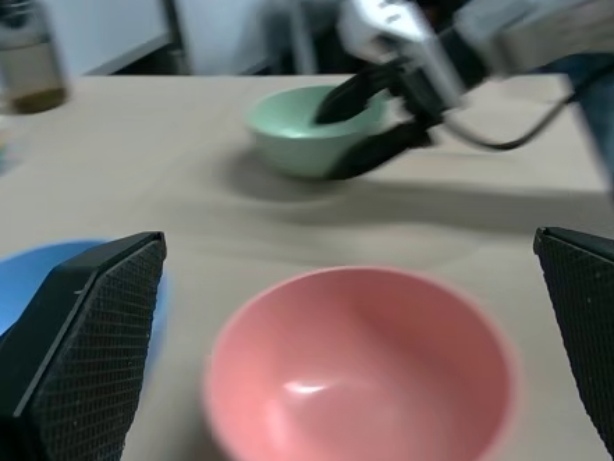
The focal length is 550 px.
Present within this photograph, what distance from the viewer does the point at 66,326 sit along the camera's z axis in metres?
0.066

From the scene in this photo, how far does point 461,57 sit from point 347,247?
6.29 inches

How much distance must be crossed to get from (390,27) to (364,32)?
19 mm

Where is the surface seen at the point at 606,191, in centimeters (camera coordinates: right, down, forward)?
(24.4, -3.2, 45.0)

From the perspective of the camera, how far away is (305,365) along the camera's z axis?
30.8cm

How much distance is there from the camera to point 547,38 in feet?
1.171

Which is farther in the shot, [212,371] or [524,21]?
[524,21]

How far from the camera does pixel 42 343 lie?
6.3cm

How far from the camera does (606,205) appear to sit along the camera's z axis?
434mm

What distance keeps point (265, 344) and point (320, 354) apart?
0.117ft

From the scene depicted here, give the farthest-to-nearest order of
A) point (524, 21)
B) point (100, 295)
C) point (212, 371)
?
point (524, 21) → point (212, 371) → point (100, 295)

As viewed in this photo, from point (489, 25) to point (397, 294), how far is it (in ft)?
0.666

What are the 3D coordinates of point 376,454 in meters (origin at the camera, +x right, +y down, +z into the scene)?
(0.033, 0.106, 0.265)

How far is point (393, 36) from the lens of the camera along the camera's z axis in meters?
0.383

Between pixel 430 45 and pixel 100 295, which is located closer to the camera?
pixel 100 295

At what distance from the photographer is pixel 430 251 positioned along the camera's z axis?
0.404 metres

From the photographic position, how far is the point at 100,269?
76mm
